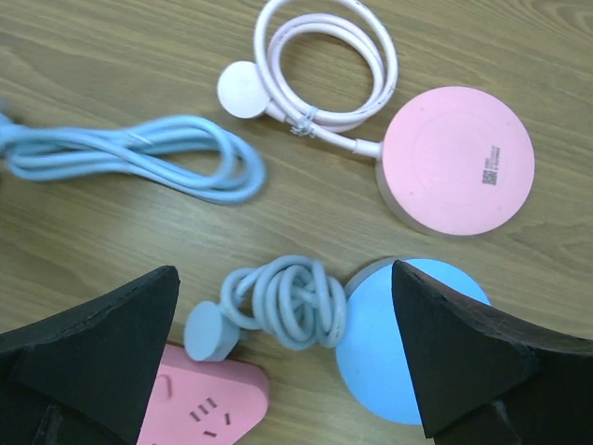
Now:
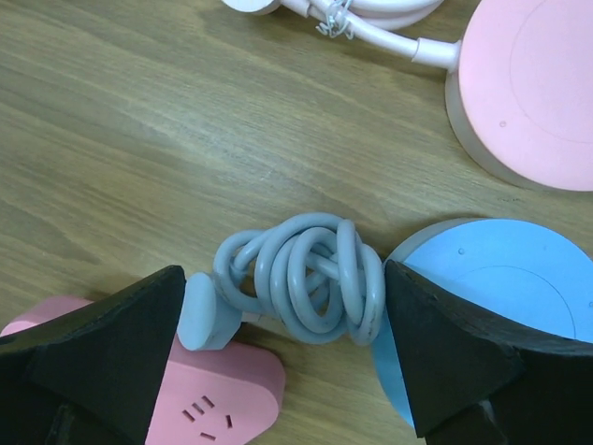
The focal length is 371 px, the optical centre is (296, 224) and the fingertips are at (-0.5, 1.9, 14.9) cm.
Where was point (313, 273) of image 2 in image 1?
[294, 298]
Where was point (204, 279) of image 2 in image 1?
[211, 305]
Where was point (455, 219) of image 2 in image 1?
[388, 258]
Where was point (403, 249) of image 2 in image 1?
[355, 280]
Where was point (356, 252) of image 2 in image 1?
[327, 281]
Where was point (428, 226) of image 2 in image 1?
[370, 264]
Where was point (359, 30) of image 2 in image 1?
[318, 133]
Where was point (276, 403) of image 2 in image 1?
[265, 401]
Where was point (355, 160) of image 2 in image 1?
[317, 217]
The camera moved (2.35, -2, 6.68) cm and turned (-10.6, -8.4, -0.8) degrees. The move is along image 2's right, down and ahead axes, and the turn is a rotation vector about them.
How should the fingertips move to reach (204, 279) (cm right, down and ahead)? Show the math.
Match in image 1: (211, 305)
Lens distortion: small
Corrected for the turn = (211, 305) rotated by (10.6, 8.4, 0.8) degrees = (268, 233)
Shift in x = 268 - 204 = 64 px
Pixels from centre = 268 - 296 = -28 px
Depth = (focal length · move right - pixels from centre · move ahead) / shift = (371 · 2.35 - (-28) · 6.68) / 64 = (871.85 - (-187.04)) / 64 = 1058.89 / 64 = 16.5 cm
Right of the camera = (x - centre x) · depth / focal length = (204 - 296) · 16.5 / 371 = -4.1 cm
Down from the camera = (y - centre y) · depth / focal length = (279 - 224) · 16.5 / 371 = 2.4 cm
From the fingertips = (right, down, depth) - fingertips = (-4.1, 2.4, 16.5) - (-0.5, 1.9, 14.9) = (-3.6, 0.5, 1.6) cm
Between the fingers? maybe
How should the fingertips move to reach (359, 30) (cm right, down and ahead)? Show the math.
Match in image 1: (318, 133)
Lens distortion: small
Corrected for the turn = (318, 133) rotated by (10.6, 8.4, 0.8) degrees = (379, 54)
Shift in y = 54 - 30 = 24 px
Pixels from centre = 54 - 224 = -170 px
Depth = (focal length · move down - pixels from centre · move ahead) / shift = (371 · (-2) - (-170) · 6.68) / 24 = (-742 - (-1135.6)) / 24 = 393.6 / 24 = 16.4 cm
Right of the camera = (x - centre x) · depth / focal length = (359 - 296) · 16.4 / 371 = 2.8 cm
Down from the camera = (y - centre y) · depth / focal length = (30 - 224) · 16.4 / 371 = -8.6 cm
From the fingertips = (right, down, depth) - fingertips = (2.8, -8.6, 16.4) - (-0.5, 1.9, 14.9) = (3.3, -10.5, 1.5) cm
Between the fingers? no
